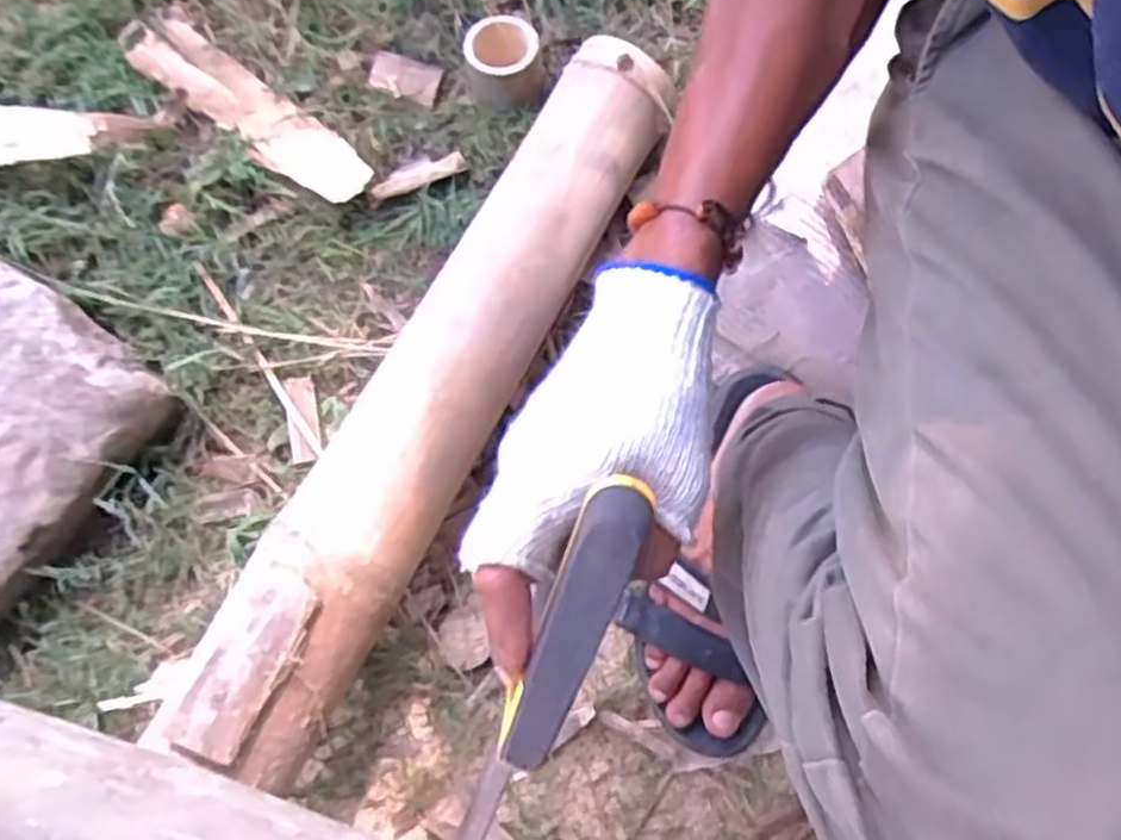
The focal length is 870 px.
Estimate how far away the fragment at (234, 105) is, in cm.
68.7
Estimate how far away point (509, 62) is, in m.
0.710
